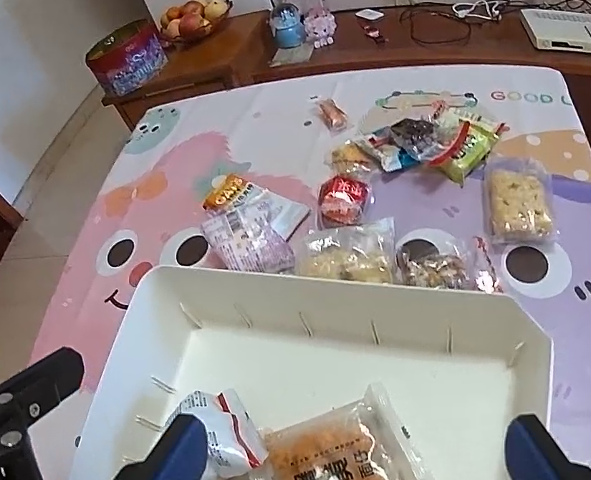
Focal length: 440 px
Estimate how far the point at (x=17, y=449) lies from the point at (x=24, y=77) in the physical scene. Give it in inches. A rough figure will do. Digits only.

100

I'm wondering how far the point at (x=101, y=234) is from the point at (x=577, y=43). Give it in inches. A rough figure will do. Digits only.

49

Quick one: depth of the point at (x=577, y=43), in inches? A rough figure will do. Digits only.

38

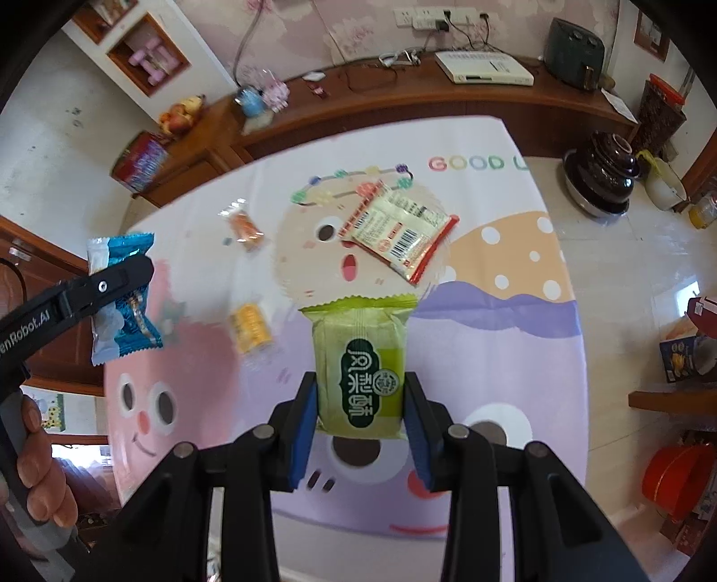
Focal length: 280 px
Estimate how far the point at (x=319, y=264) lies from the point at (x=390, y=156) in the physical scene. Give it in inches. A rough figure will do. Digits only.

6

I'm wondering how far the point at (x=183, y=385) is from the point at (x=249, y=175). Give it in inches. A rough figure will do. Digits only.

11

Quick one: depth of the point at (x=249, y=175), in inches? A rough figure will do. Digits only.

12

